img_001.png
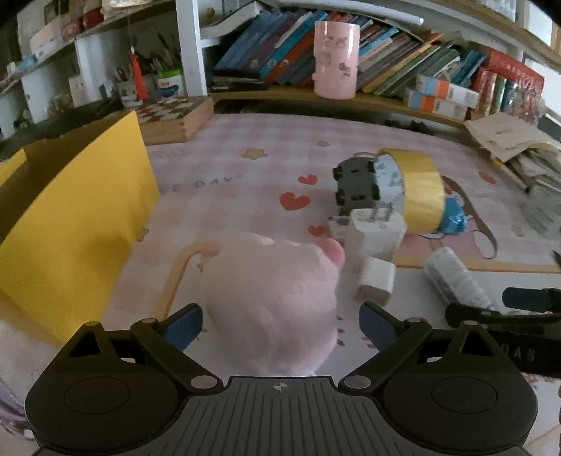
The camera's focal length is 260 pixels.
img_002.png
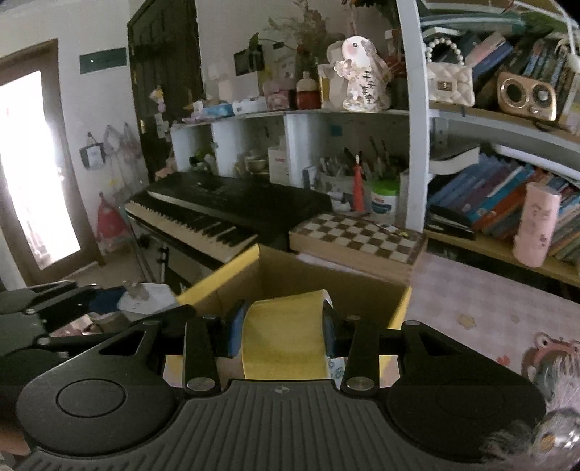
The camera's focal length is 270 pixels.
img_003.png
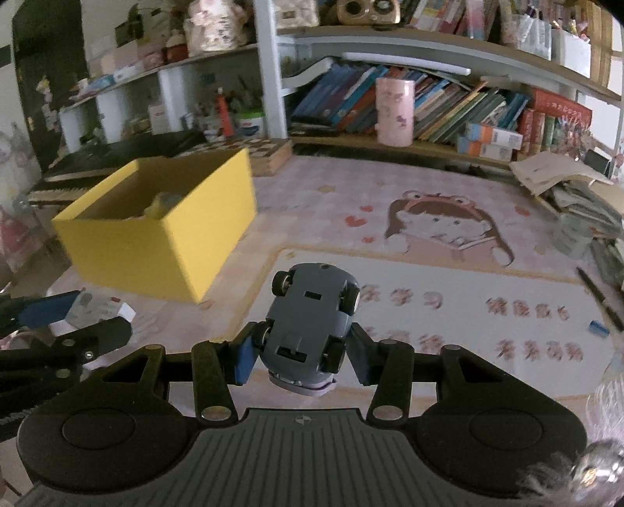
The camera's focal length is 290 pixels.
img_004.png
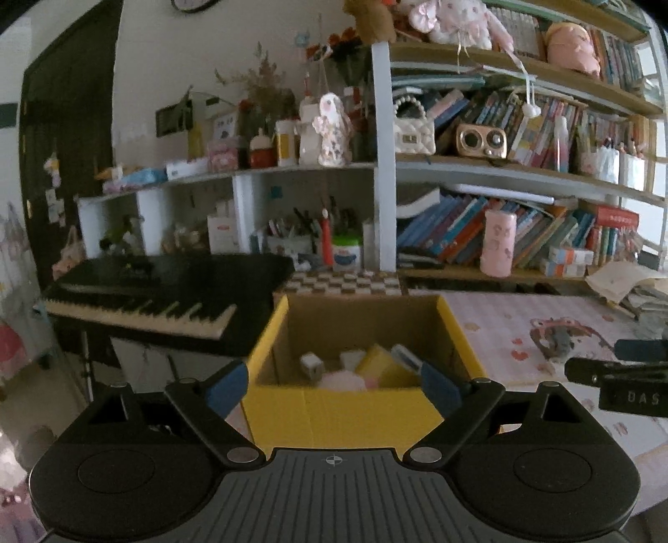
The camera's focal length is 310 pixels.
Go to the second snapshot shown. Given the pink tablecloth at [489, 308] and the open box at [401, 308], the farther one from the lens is the pink tablecloth.
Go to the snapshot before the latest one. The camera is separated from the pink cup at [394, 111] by 55.7 cm.
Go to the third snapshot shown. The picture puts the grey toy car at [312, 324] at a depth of 11.7 cm.
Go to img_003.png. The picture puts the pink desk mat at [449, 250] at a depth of 36.8 cm.
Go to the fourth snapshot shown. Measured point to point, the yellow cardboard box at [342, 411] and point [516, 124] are 77.6 cm apart.
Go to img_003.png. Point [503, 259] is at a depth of 34.4 cm.
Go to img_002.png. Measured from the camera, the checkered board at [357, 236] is 54.7 cm away.
